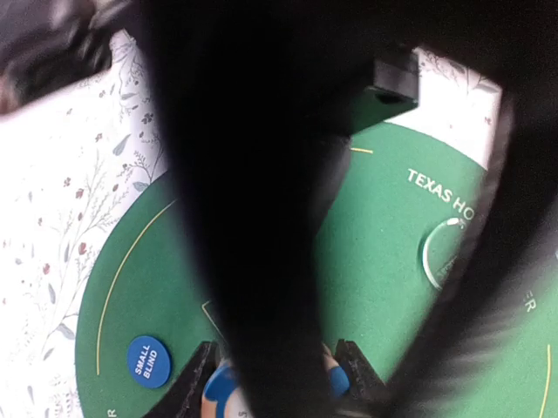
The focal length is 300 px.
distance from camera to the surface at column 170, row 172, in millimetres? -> 287
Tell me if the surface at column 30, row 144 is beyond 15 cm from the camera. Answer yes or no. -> Yes
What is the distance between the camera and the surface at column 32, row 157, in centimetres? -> 37.3
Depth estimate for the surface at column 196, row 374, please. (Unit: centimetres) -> 7.0
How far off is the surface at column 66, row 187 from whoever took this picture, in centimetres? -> 32.4
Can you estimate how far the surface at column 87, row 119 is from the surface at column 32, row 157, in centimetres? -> 13.6
